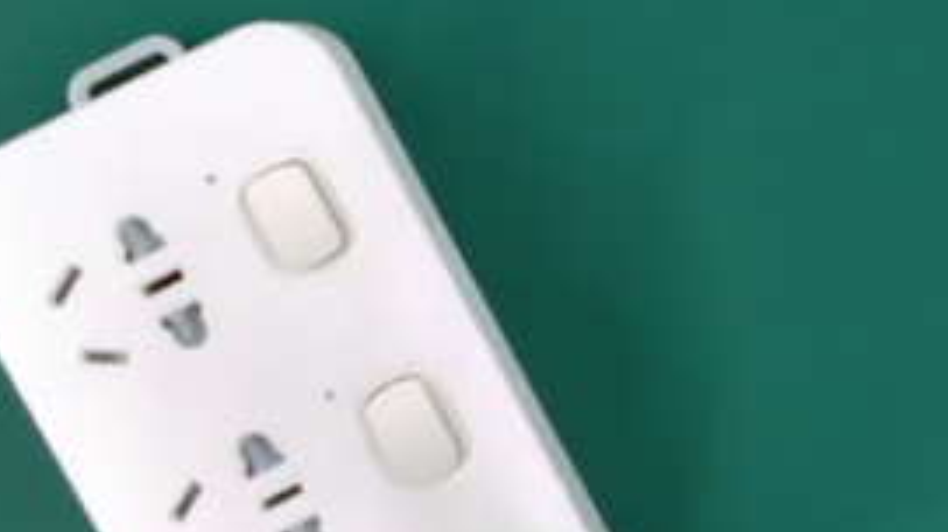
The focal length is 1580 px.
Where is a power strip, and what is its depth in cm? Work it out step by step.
Position in the image: (215, 281)
Edges: (86, 510), (481, 298)
Span in pixels = sqrt((481 - 86)^2 + (510 - 298)^2) = 448 px
Actual span ≈ 7.6 cm
Distance = focal length * actual span / span in pixels = 1580 * 7.6 / 448 = 26.8 cm
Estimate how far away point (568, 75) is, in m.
0.30
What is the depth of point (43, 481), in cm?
29.7
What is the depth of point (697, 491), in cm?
30.6
